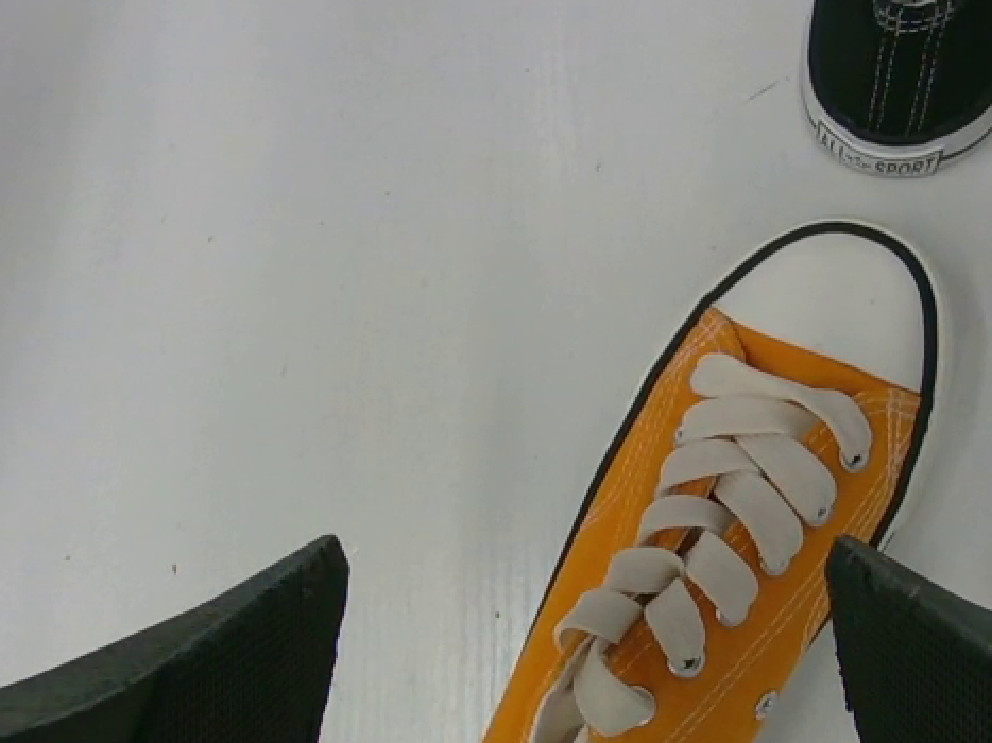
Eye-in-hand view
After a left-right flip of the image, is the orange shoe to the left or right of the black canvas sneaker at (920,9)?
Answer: right
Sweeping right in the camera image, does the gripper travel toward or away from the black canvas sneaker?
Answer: toward
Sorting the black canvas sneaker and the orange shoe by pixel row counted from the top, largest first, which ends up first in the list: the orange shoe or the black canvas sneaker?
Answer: the orange shoe
